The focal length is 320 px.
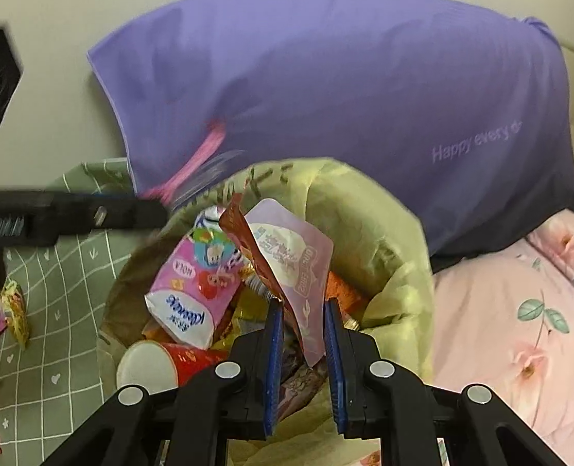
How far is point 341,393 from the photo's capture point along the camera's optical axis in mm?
72

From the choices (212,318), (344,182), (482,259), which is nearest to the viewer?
(212,318)

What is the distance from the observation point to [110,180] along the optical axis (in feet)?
1.29

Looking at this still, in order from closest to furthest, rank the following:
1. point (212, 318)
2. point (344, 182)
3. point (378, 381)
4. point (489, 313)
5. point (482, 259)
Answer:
1. point (378, 381)
2. point (212, 318)
3. point (344, 182)
4. point (489, 313)
5. point (482, 259)

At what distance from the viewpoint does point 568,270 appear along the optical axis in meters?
0.53

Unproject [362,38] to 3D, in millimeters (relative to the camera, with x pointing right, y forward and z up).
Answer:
(97, 358, 259)

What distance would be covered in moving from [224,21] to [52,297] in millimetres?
431

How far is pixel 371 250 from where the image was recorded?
19.4 cm

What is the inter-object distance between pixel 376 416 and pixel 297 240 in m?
0.11

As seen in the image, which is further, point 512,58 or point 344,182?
point 512,58

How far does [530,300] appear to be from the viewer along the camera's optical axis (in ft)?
1.47

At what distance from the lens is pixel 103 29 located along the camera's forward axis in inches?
12.60

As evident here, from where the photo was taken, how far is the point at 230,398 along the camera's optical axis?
70mm

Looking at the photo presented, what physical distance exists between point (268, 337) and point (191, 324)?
0.396ft

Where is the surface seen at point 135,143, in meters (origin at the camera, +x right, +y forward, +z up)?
(-0.188, 0.351, 0.109)

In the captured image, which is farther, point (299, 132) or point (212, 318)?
point (299, 132)

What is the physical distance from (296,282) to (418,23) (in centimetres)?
46.7

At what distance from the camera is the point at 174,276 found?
20.6 centimetres

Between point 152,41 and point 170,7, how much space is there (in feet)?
0.18

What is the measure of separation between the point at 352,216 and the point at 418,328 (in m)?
0.09

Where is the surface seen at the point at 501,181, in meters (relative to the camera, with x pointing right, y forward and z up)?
(0.428, 0.529, 0.102)

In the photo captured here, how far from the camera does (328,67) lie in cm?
35.2

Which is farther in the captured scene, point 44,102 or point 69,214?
point 44,102
